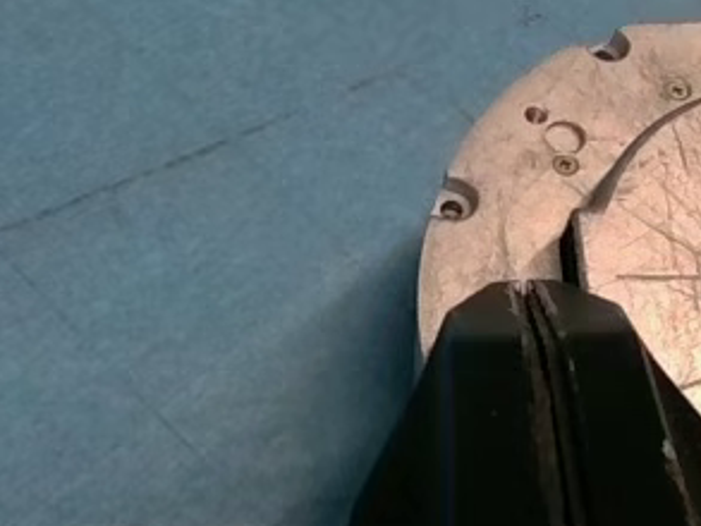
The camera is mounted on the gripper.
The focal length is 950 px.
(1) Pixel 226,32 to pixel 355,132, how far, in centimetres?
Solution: Approx. 3.0 centimetres
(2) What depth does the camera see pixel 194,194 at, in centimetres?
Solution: Approx. 15.2 centimetres
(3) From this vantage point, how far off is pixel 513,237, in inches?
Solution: Approx. 4.3 inches
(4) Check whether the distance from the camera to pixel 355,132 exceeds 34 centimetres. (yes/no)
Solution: No
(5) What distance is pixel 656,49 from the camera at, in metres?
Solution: Approx. 0.124 metres
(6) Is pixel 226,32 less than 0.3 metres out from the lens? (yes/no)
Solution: Yes
